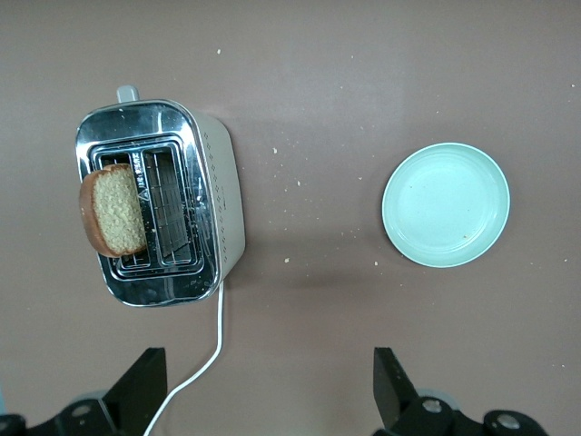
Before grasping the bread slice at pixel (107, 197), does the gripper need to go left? yes
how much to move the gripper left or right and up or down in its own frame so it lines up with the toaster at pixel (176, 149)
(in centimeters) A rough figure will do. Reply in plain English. The sideways and vertical offset from the gripper's axis to the toaster at pixel (176, 149) is 12 cm left and 12 cm up.
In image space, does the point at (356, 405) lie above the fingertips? No.
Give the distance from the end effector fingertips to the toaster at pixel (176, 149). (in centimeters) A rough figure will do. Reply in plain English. Measured at the fingertips, my distance to the toaster at pixel (176, 149) is 30 cm.
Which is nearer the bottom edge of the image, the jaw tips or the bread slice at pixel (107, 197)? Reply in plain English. The jaw tips are closer to the bottom edge than the bread slice at pixel (107, 197).
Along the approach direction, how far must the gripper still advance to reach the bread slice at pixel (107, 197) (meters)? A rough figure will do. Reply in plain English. Only counting the approach direction, the bread slice at pixel (107, 197) is forward of the fingertip plane by 0.23 m.
